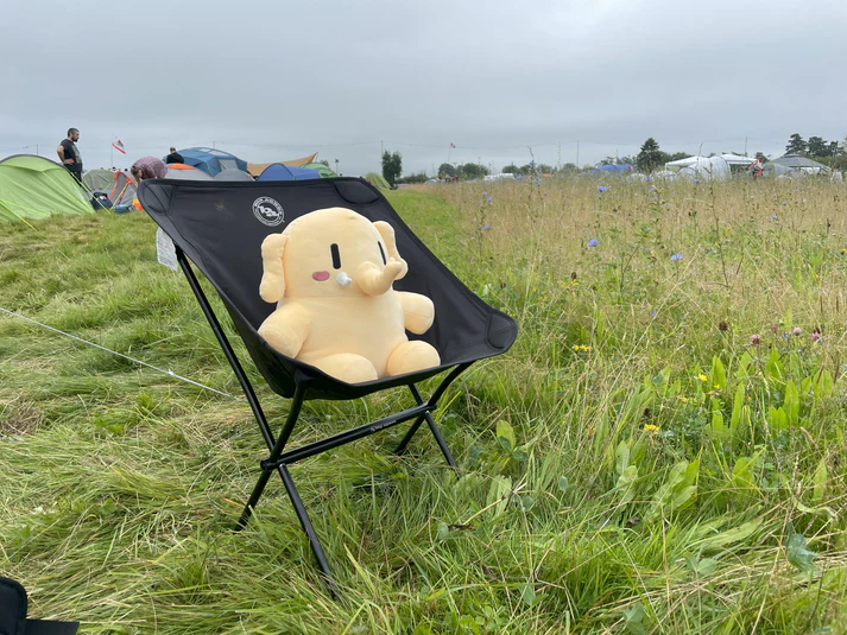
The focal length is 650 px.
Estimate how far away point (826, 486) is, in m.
1.00
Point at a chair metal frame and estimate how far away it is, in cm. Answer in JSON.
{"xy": [320, 445], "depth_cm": 104.5}
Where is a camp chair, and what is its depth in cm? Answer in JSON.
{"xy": [239, 274], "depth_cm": 121.5}
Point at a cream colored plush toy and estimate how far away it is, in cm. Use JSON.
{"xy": [342, 298], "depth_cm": 107.9}
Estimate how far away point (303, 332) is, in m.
1.04
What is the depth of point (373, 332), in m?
1.09
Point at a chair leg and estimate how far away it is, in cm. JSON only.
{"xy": [308, 529], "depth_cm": 96.2}
